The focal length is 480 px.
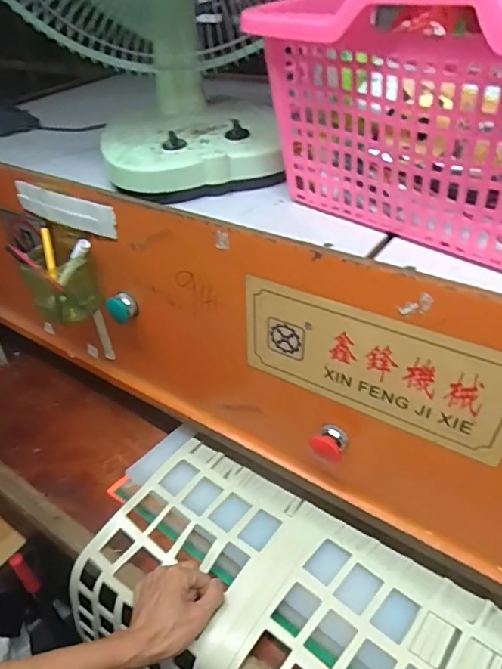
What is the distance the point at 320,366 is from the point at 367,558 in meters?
0.262

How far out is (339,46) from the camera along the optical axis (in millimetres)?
390

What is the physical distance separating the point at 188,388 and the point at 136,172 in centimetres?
33.7

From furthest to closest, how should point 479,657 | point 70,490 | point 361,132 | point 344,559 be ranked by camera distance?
point 70,490 → point 344,559 → point 479,657 → point 361,132

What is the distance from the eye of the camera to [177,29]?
1.896ft

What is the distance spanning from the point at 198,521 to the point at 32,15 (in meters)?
0.612

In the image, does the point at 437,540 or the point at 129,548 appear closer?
the point at 437,540

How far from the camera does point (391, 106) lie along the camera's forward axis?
40.6cm

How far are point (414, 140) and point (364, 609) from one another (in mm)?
479

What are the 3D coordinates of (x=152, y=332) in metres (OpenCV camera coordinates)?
(-0.143, 0.000, 0.679)

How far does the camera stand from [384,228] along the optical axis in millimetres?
480

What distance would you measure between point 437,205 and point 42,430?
0.707m

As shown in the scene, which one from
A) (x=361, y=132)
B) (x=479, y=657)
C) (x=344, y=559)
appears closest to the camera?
(x=361, y=132)

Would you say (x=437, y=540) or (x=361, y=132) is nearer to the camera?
(x=361, y=132)

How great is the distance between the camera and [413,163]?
1.370 ft

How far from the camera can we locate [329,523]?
2.038 ft

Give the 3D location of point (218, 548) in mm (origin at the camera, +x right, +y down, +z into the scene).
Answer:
(-44, 281, 602)

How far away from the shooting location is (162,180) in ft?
1.801

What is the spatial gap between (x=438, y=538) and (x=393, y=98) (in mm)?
443

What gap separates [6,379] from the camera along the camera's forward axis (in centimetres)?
95.3

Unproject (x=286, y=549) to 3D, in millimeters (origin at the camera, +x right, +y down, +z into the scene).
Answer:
(43, 275, 593)

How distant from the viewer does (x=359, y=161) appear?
453 millimetres

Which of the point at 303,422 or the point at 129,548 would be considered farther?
the point at 303,422
